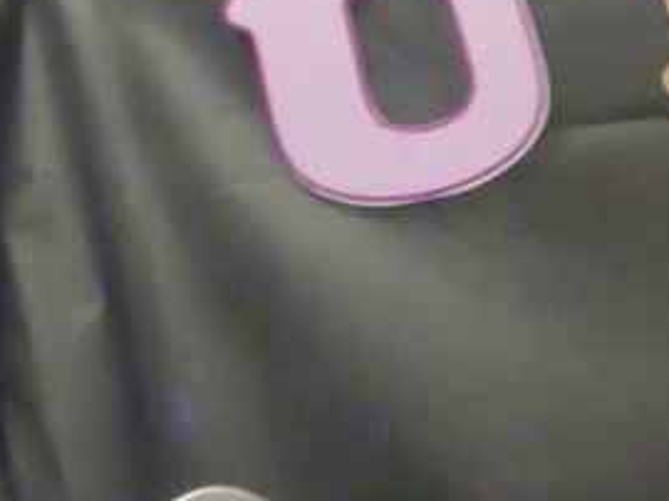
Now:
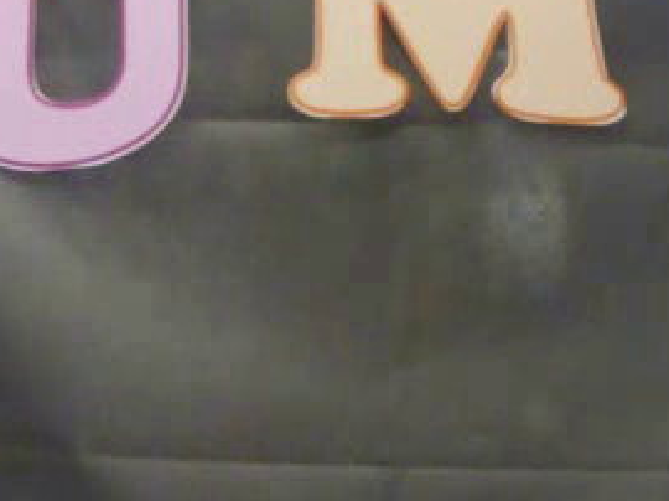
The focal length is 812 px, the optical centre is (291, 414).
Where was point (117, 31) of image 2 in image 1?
[454, 41]
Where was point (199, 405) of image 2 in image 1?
[639, 439]
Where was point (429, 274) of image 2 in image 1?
out of view
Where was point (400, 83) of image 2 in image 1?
out of view
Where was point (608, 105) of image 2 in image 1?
out of view
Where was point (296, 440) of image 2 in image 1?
out of view
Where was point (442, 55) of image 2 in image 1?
out of view
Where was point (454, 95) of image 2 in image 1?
out of view
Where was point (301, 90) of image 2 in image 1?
out of view
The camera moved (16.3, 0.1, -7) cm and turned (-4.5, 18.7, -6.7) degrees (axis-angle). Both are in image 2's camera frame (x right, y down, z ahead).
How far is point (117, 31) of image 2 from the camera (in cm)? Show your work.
Same point in image 1: (454, 41)
Lens distortion: too large to triangulate
Estimated depth ≈ 76.9 cm
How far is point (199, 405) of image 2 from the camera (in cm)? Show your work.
Same point in image 1: (639, 439)
Lens distortion: too large to triangulate
Estimated depth ≈ 79.9 cm
